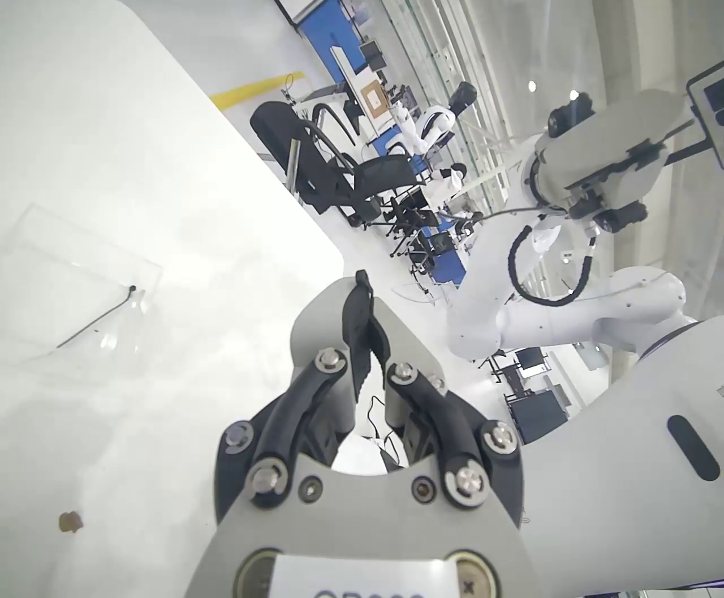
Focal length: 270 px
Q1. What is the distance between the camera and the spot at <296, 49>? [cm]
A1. It's 399.3cm away.

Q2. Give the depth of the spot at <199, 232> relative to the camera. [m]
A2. About 0.326m from the camera.

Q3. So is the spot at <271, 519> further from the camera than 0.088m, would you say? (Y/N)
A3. N

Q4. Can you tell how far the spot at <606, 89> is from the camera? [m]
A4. The spot at <606, 89> sits about 3.458m away.

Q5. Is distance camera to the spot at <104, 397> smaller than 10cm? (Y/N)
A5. N

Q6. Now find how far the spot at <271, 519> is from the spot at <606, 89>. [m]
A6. Estimated: 5.666m.

